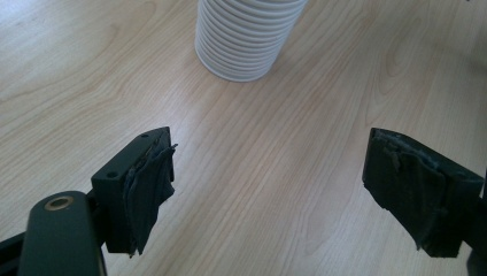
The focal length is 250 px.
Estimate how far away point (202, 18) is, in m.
0.18
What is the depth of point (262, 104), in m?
0.21
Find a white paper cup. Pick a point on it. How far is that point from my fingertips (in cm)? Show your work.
Where the fingertips would meet: at (265, 142), depth ≈ 11.2 cm
White paper cup: at (244, 27), depth ≈ 15.9 cm
Ahead = object depth − fingertip depth = 15.9 − 11.2 = 4.7 cm
Right of the fingertips ≈ -0.9 cm
Down from the fingertips ≈ -7.3 cm
Distance = √(ahead² + right² + down²) = √(4.7² + (-0.9)² + (-7.3)²) = 8.7 cm
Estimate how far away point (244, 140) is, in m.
0.19
